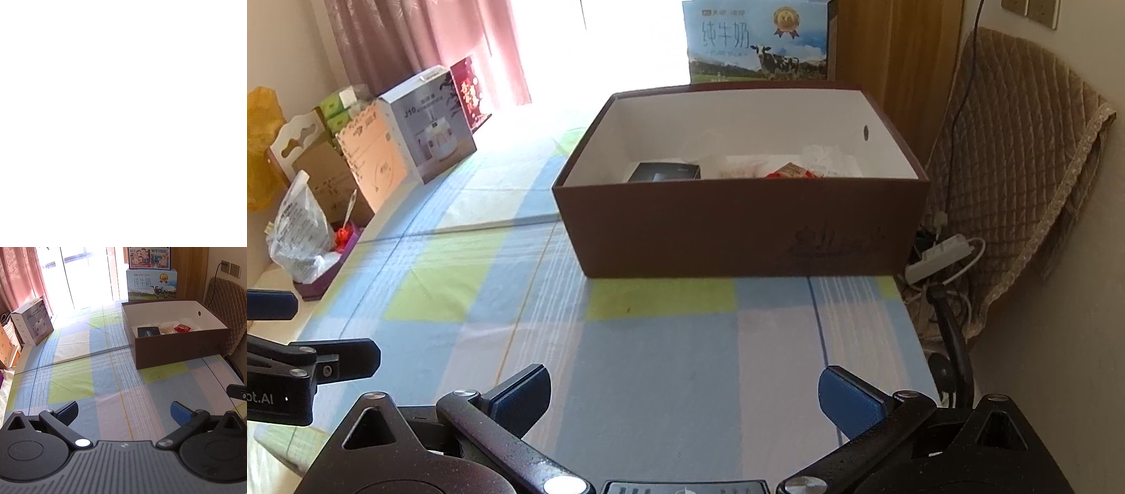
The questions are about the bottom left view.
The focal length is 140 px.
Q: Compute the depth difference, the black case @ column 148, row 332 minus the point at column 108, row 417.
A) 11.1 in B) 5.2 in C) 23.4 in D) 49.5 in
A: B) 5.2 in
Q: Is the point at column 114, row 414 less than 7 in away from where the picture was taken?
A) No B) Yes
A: A) No
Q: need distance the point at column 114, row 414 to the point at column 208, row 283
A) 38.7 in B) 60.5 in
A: A) 38.7 in
